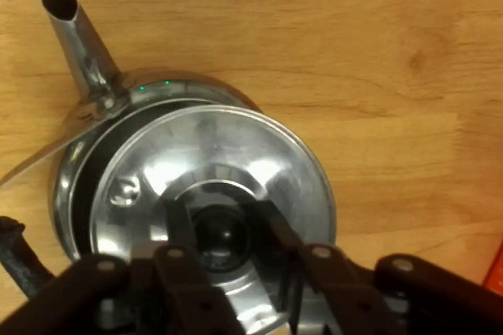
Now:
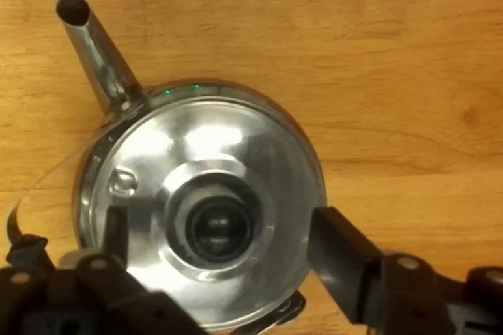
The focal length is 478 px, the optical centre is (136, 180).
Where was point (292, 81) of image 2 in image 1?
[253, 24]
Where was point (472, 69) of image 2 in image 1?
[423, 15]
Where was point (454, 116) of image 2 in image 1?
[402, 61]
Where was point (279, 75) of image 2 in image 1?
[241, 18]
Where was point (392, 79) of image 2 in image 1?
[348, 24]
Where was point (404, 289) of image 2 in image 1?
on the gripper
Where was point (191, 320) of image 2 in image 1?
on the gripper
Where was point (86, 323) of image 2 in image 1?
on the gripper
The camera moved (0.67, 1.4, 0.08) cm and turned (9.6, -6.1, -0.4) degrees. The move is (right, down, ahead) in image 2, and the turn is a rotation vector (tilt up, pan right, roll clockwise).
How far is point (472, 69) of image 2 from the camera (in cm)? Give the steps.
Same point in image 1: (423, 15)
Lens distortion: small
Without the rotation = (423, 15) rotated by (-9.6, 6.1, 0.4) degrees = (483, 94)
Parallax in y = 94 − 69 = 25 px
Pixels from centre = 94 − 180 = -86 px
Depth = (focal length × move down − pixels from centre × move ahead) / parallax = (478 × 1.4 − (-86) × 0.08) / 25 = (669.2 − (-6.88)) / 25 = 676.08 / 25 = 27.0 cm
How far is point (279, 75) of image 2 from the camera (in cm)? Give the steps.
Same point in image 1: (241, 18)
Lens distortion: small
Without the rotation = (241, 18) rotated by (-9.6, 6.1, 0.4) degrees = (291, 101)
Parallax in y = 101 − 75 = 26 px
Pixels from centre = 101 − 180 = -79 px
Depth = (focal length × move down − pixels from centre × move ahead) / parallax = (478 × 1.4 − (-79) × 0.08) / 26 = (669.2 − (-6.32)) / 26 = 675.52 / 26 = 26.0 cm
